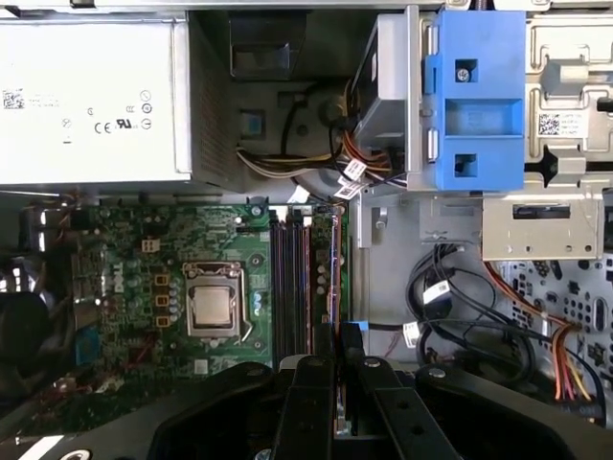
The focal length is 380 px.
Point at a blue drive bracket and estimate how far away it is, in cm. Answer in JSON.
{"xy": [475, 74], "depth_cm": 17.5}
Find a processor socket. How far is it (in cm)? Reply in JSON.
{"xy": [215, 302], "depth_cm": 32.9}
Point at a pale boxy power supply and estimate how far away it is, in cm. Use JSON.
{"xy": [116, 101], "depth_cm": 18.3}
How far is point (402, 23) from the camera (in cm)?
17.9
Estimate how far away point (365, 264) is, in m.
0.349
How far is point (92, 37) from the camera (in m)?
0.181
